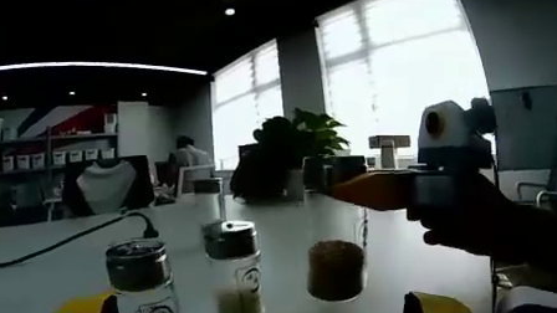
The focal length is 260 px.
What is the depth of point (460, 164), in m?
0.184
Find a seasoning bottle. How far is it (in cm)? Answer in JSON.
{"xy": [231, 241], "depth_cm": 19.6}
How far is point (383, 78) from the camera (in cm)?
222.9
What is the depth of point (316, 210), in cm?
19.8
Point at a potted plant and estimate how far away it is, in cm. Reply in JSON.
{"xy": [286, 142], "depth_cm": 102.2}
